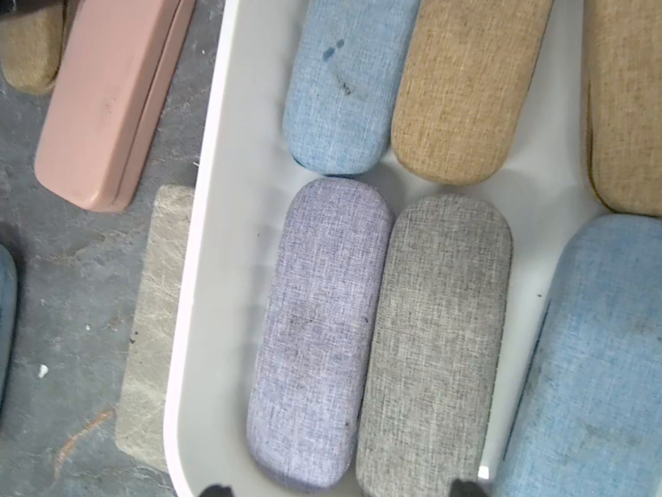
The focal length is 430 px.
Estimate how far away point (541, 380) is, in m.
0.188
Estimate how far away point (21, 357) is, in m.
0.340
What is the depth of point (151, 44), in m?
0.272
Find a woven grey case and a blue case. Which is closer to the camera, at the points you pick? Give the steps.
Woven grey case: pixel (436, 346), depth ~ 19.8 cm
Blue case: pixel (630, 298), depth ~ 17.7 cm
Depths: 17.7 < 19.8
Answer: blue case
